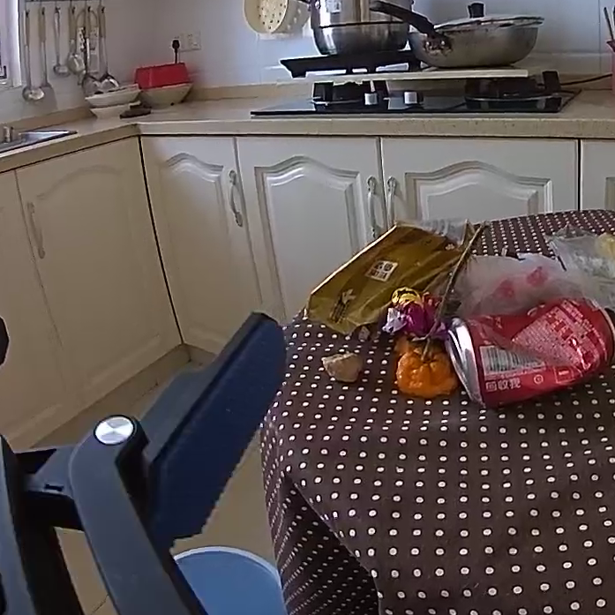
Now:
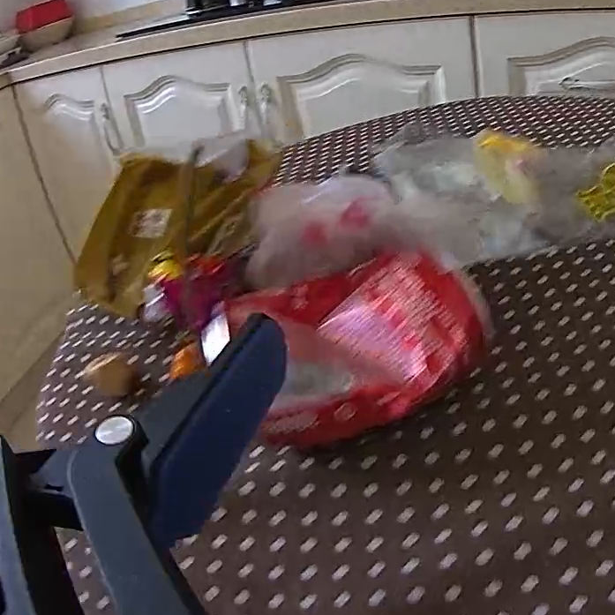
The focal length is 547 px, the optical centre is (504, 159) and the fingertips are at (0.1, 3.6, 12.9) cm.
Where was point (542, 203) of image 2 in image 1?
out of view
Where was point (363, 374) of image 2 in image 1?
[547, 360]
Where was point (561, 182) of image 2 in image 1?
out of view
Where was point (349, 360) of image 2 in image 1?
[537, 354]
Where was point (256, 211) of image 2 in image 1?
[464, 269]
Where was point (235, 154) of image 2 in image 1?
[459, 231]
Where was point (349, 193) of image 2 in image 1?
[535, 262]
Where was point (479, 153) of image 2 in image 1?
[607, 247]
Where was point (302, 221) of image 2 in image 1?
[502, 276]
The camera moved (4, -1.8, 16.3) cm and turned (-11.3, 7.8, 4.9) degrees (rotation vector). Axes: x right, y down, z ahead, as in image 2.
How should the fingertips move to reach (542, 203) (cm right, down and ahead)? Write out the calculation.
Match in image 1: out of view, so can't triangulate
Estimated depth ≈ 28.5 cm
Right of the camera = (x - centre x) × depth / focal length = (542 - 504) × 28.5 / 547 = 2.0 cm
Down from the camera = (y - centre y) × depth / focal length = (203 - 159) × 28.5 / 547 = 2.3 cm
Offset = (right, down, depth) - fingertips = (2.0, 2.3, 28.5) - (0.1, 3.6, 12.9) = (1.9, -1.3, 15.6) cm
If I closed now, would that point be between the fingertips? no
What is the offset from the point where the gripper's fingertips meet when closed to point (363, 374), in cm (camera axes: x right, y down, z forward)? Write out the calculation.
Match in image 1: (547, 360)
Lens distortion: noticeable, but triangulation still works here
With the camera's turn undone = (547, 360) rotated by (11.3, -7.8, -4.9) degrees = (484, 243)
Disparity in y = 243 - 374 = -131 px
Pixels from centre = 243 - 159 = 84 px
Depth = (focal length × move down - pixels from centre × move ahead) / disparity = (547 × (-1.8) - 84 × 16.3) / (-131) = (-984.6 - 1369.2) / (-131) = -2353.8 / (-131) = 18.0 cm
Right of the camera ≈ -5.1 cm
Down from the camera ≈ 7.7 cm
Offset = (right, down, depth) - fingertips = (-5.1, 7.7, 18.0) - (0.1, 3.6, 12.9) = (-5.2, 4.1, 5.1) cm
If I closed now, would that point be between the fingertips? no
